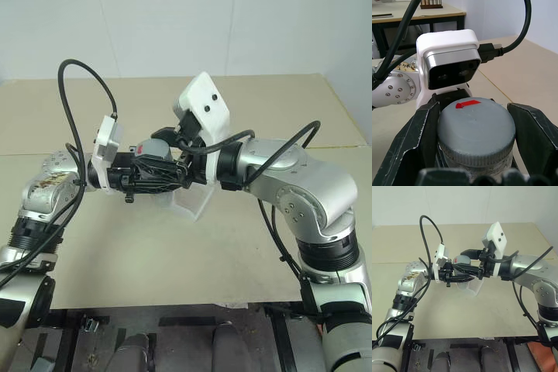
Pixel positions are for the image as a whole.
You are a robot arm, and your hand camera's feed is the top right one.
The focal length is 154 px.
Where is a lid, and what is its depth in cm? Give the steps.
Location: (475, 124)
Opposite edges: (437, 132), (515, 132)
Size in the image = 515 - 437 = 78 px
True size ≈ 4.4 cm
Depth = focal length · true size / size in the image = 154 · 4.4 / 78 = 8.7 cm
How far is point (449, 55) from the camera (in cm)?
11.3
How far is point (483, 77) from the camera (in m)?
0.517
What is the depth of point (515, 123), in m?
0.094
